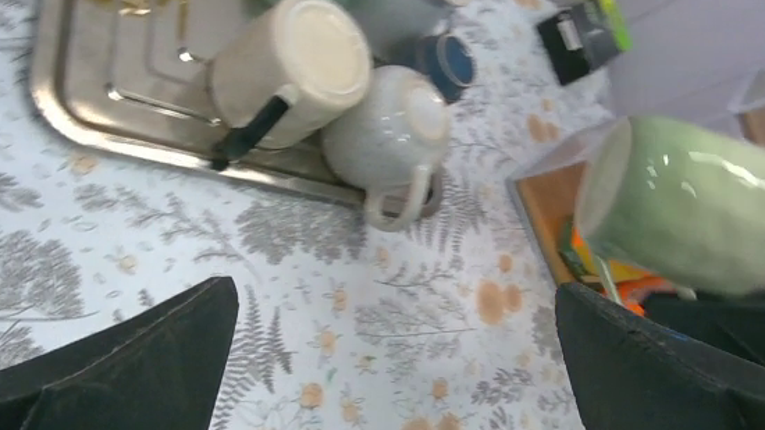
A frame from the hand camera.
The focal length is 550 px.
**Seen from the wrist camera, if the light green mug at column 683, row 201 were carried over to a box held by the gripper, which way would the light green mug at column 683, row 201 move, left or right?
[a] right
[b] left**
b

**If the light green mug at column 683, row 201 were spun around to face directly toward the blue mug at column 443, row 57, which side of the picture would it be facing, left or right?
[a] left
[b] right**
a

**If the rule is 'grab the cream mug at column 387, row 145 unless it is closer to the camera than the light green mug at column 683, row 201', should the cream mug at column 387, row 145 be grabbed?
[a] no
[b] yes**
b

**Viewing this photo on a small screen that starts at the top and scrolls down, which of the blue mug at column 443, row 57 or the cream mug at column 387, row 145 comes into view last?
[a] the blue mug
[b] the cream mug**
b

